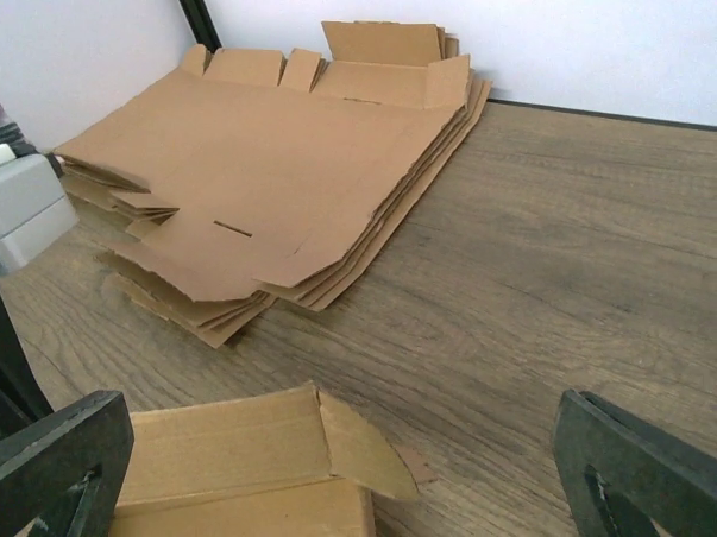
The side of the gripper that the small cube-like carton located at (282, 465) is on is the left.
